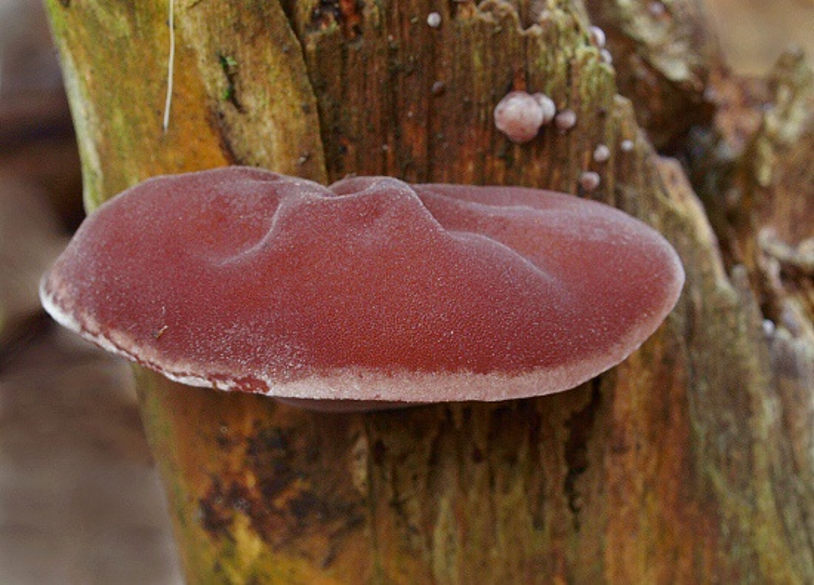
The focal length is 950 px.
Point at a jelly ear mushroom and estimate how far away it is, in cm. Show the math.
Pixel: (361, 288)
Opposite edges: (46, 279), (677, 296)
Size in the image = √((677 - 46)² + (296 - 279)²) = 631 px
Actual size ≈ 5.9 cm
Depth = focal length · actual size / size in the image = 950 · 5.9 / 631 = 8.9 cm
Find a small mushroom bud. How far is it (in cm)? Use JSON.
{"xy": [518, 116], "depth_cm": 10.8}
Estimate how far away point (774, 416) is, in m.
0.128
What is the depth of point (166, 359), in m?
0.086
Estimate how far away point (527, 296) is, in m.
0.089
